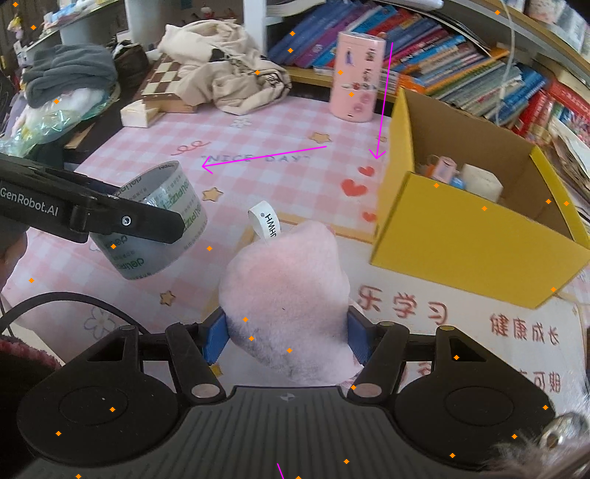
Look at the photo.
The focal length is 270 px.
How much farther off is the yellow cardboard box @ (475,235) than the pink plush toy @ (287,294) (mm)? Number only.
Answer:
70
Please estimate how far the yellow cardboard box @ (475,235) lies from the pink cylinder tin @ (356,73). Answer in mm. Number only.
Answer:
345
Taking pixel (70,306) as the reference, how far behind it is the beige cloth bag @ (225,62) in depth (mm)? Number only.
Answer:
200
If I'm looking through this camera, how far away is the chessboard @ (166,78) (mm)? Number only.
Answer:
454
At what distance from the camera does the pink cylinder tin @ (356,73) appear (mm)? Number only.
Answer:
389
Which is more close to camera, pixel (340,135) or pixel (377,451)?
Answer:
pixel (377,451)
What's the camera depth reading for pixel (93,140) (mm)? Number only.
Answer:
425
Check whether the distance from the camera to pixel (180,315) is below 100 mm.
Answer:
No
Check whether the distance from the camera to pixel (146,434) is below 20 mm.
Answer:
No
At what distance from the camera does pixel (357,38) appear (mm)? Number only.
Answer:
339
